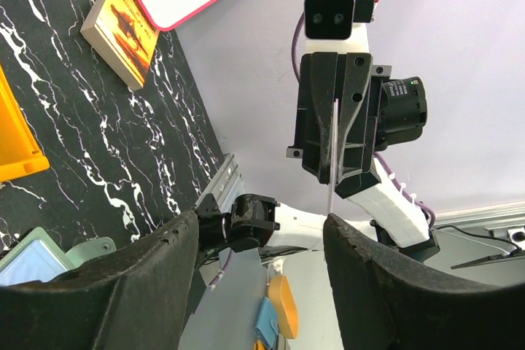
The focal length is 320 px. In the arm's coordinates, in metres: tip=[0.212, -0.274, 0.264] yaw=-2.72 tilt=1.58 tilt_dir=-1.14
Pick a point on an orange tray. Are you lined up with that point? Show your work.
Orange tray: at (2, 156)
Spot straight below the gripper: left of the picture
Offset right in the picture ≈ -0.013 m (measured parallel to the ground, though from here the point appears right of the landing spot)
Offset up in the picture ≈ 0.101 m
Picture right, in the arm's axes = (cos(yaw), sin(yaw)) = (cos(-2.72), sin(-2.72)) = (-0.912, -0.409)
Picture up, in the arm's axes = (-sin(yaw), cos(yaw)) = (0.409, -0.912)
Move = offset right × picture right + offset up × picture up = -0.013 × (-0.912, -0.409) + 0.101 × (0.409, -0.912) = (0.053, -0.087) m
New position = tip + move = (0.212, -0.274) + (0.053, -0.087) = (0.265, -0.361) m
Distance to move = √(0.053² + (-0.087)²) = 0.102 m
Lined up (within 0.02 m)? 0.102 ≥ 0.02, so no
